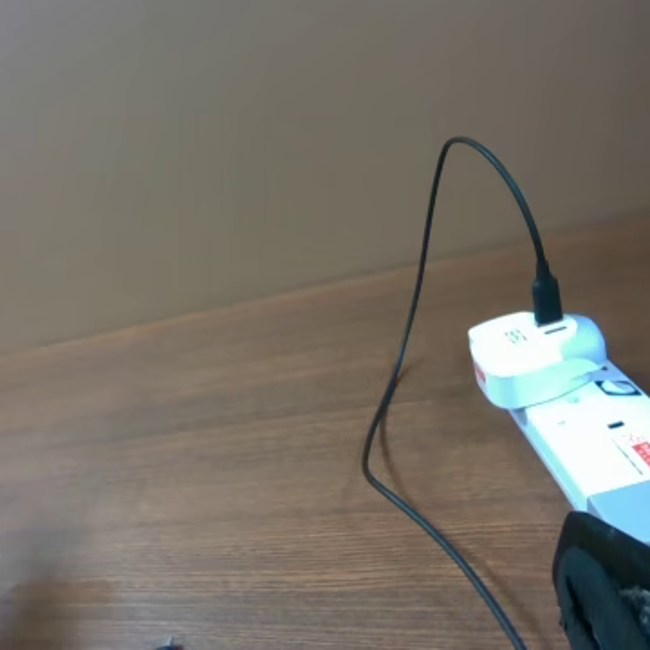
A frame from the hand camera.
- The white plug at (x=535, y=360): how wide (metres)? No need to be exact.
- Something like 0.07 metres.
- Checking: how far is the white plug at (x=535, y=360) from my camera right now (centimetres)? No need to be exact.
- Roughly 32 centimetres from the viewpoint.
